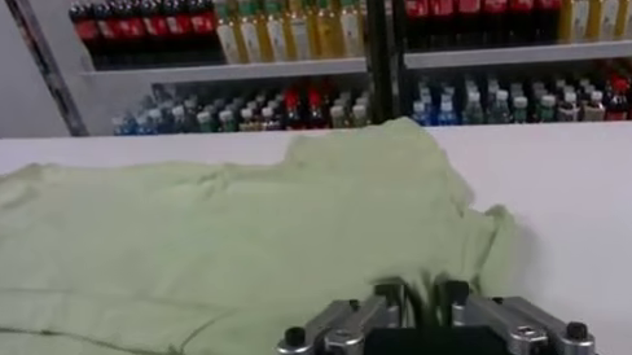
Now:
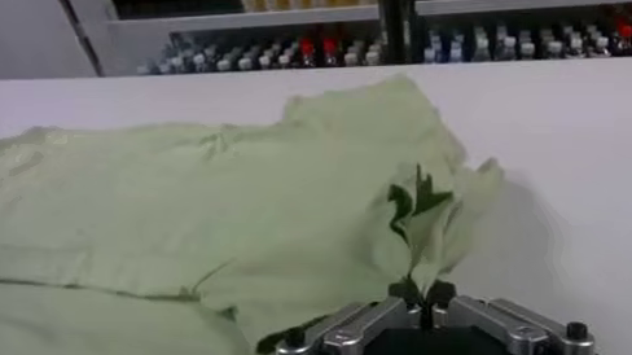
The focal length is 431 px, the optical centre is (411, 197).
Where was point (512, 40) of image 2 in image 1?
[504, 94]
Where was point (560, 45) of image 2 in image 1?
[553, 99]
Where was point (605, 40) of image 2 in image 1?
[599, 94]
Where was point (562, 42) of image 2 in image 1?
[555, 95]
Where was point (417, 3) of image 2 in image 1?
[406, 56]
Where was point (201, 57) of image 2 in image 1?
[180, 109]
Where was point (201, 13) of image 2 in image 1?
[181, 65]
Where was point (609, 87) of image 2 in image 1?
[624, 156]
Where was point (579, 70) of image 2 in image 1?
[587, 135]
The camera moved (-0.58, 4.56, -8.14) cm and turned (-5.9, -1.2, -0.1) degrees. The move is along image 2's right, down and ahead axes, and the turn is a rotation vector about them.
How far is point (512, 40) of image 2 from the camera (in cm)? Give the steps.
Match in image 1: (504, 94)
Lens distortion: small
Corrected for the turn = (504, 94) rotated by (5.9, 1.2, 0.1) degrees = (517, 45)
Shift in x = 517 - 512 = 5 px, too small to triangulate
Depth ≈ 129.4 cm
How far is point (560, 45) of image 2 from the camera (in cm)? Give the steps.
Match in image 1: (553, 99)
Lens distortion: small
Corrected for the turn = (553, 99) rotated by (5.9, 1.2, 0.1) degrees = (568, 50)
Shift in x = 568 - 560 = 8 px, too small to triangulate
Depth ≈ 128.9 cm
